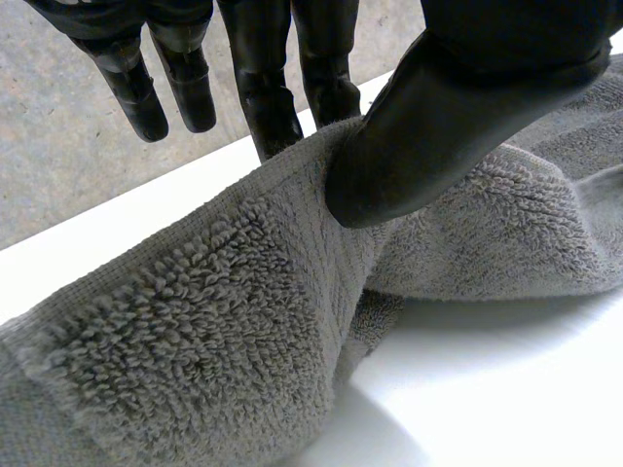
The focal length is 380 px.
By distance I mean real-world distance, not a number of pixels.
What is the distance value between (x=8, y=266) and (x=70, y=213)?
0.125m

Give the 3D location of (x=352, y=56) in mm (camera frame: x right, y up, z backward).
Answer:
(87, 385, -814)

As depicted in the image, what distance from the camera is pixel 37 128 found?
0.553 m

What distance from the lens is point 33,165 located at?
0.563m

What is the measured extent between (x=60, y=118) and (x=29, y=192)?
12.1 cm

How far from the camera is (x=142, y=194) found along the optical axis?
2.012ft

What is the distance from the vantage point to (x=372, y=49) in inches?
32.87

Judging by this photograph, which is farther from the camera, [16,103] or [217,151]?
[217,151]

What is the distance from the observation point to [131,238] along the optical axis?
1.635 ft

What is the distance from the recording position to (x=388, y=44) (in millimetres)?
856

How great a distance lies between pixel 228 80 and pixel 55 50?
25.9 cm

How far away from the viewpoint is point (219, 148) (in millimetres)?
708

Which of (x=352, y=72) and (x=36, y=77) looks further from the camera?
(x=352, y=72)

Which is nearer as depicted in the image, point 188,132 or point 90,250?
point 90,250

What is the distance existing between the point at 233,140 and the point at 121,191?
217 mm

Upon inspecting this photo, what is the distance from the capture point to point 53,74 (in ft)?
1.789

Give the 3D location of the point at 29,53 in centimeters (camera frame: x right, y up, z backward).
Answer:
(-39.2, 25.5, -52.5)
